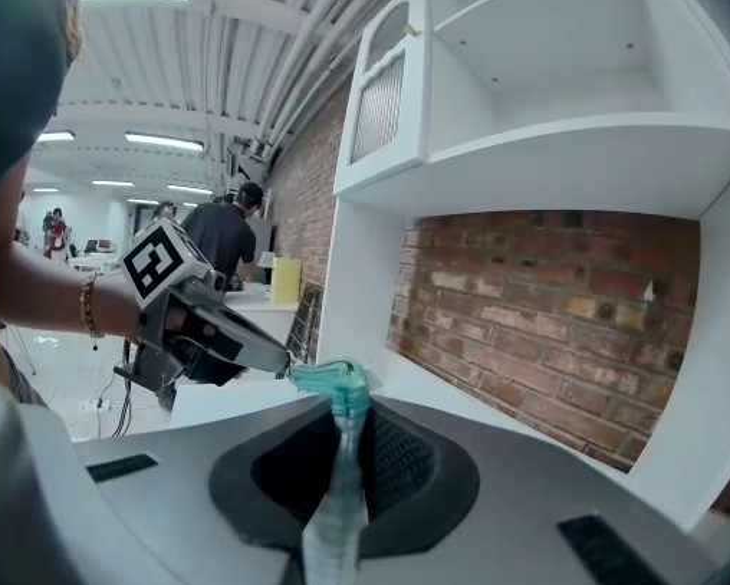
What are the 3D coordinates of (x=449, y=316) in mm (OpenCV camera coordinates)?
(242, 70, 602)

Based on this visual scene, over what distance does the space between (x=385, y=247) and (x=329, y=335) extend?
306 mm

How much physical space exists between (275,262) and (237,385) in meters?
1.095

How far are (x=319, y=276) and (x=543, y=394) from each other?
1.228 m

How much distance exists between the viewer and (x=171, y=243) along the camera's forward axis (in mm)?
148

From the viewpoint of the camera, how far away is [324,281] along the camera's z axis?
4.237 feet

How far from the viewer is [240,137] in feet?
8.349

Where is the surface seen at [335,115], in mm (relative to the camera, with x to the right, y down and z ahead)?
(-205, -1318, 1334)

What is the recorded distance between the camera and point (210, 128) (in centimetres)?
204.0

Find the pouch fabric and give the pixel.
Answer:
(339, 495)

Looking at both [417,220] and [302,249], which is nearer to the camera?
[417,220]

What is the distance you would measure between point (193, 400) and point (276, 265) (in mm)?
1164

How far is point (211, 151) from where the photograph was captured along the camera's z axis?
2822mm

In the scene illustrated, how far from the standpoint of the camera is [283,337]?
139.1cm

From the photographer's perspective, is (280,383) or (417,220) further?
(417,220)

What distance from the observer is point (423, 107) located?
279 mm

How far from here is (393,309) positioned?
793 mm

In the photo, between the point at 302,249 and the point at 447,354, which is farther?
the point at 302,249
